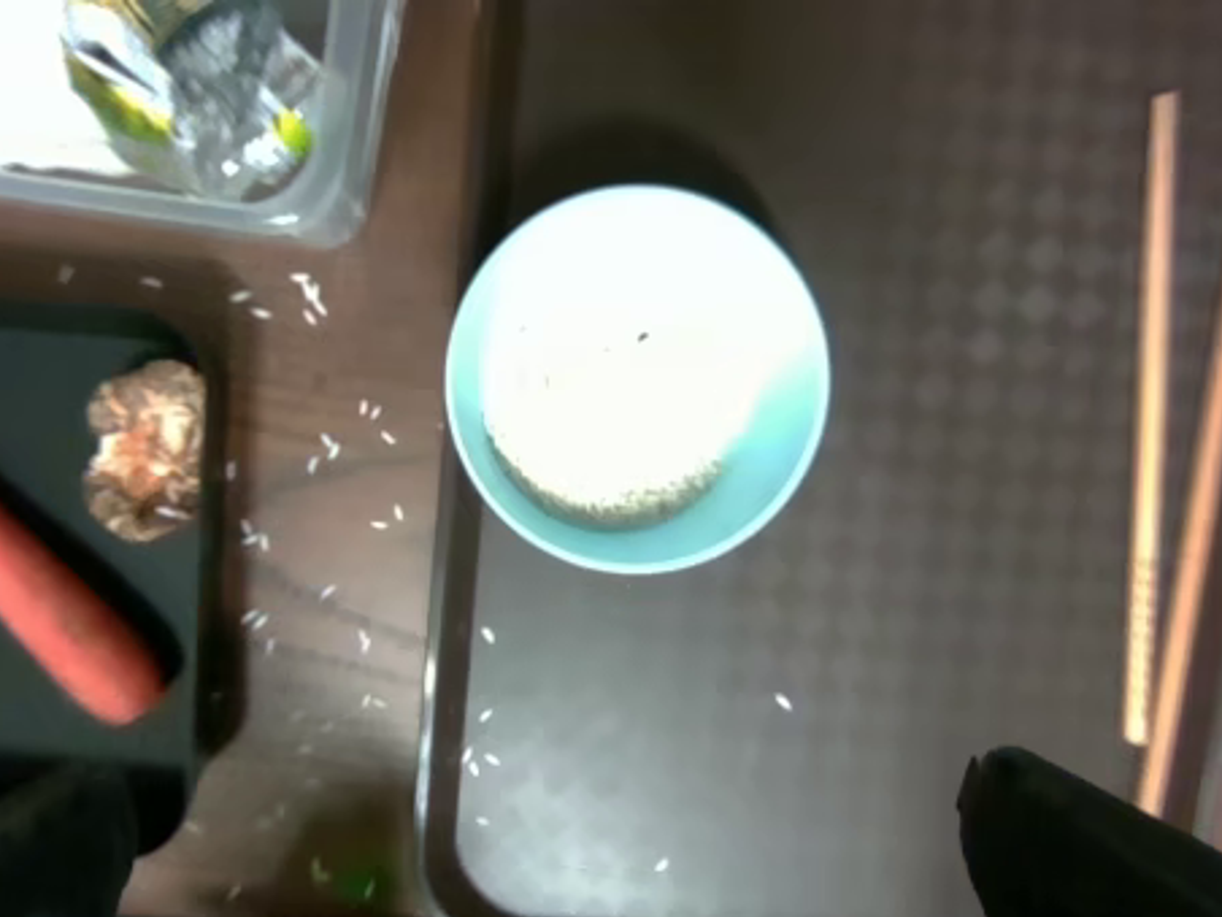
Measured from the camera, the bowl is 0.29m away.
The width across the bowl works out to 0.12m.
